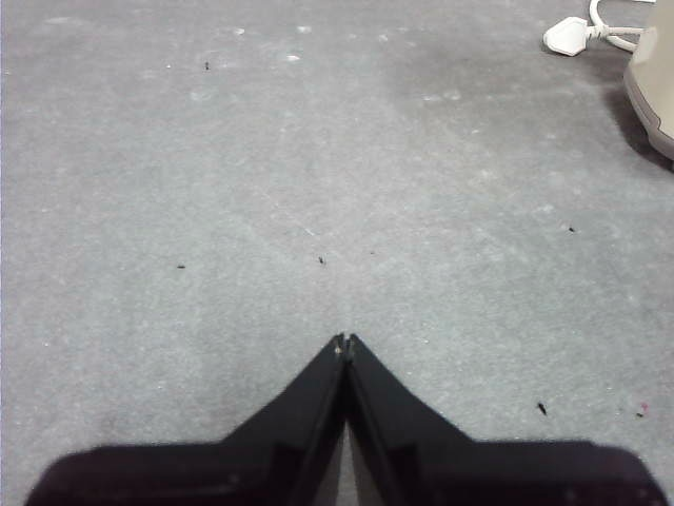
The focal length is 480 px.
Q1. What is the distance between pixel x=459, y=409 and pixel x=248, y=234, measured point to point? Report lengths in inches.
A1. 5.6 inches.

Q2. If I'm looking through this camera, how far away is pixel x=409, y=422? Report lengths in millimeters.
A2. 84 millimeters.

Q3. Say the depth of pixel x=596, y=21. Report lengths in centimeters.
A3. 51.4 centimeters.

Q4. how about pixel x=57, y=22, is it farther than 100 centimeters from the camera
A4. No.

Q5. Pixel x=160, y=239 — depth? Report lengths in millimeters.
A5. 257 millimeters.

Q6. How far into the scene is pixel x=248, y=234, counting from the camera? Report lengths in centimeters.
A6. 26.2 centimeters.

